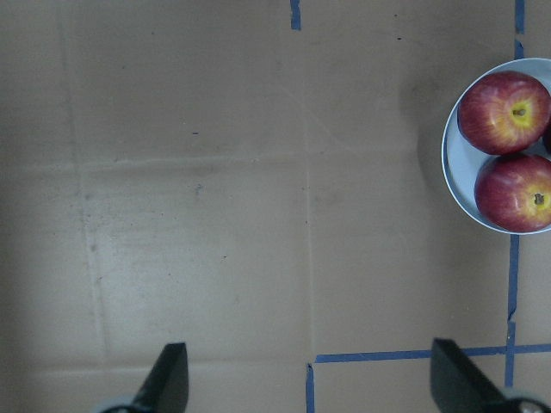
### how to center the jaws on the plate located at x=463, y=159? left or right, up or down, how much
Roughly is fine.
To face the plate head-on, the hand should translate 7 inches to the right and 3 inches up.

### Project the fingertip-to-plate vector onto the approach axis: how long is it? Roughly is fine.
In the gripper's forward direction, the gap from the tips to the plate measures 11 inches.

